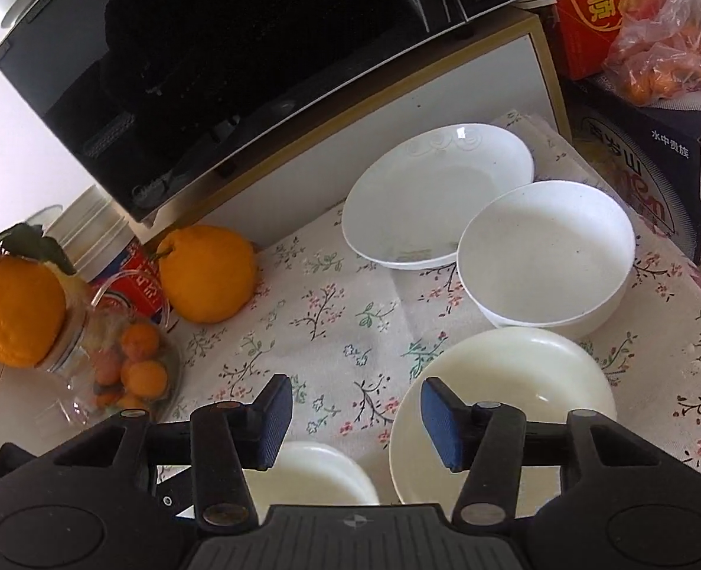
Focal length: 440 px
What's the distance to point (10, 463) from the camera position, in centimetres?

~32.2 centimetres

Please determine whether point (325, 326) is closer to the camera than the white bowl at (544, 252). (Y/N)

N

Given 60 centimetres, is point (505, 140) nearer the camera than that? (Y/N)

Y

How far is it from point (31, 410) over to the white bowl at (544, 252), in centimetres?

~49.1 centimetres

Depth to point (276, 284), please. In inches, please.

~16.7 inches

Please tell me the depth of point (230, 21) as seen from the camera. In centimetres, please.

~30.2 centimetres

